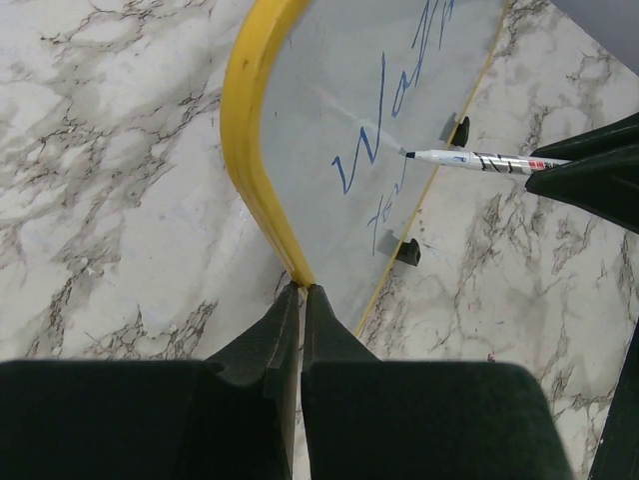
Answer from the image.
Check whether the surface at [406, 424] lies at a greater depth than the surface at [196, 310]. (Y/N)

N.

How far does the camera sit from the surface at [103, 247]?

30.0cm.

Looking at this photo, what's the depth of the surface at [89, 306]?

28.8cm.

How far from the camera would you say the surface at [136, 198] is?

31.4cm.

Let me check the distance from the surface at [298, 251] to the surface at [196, 310].

20.9cm.

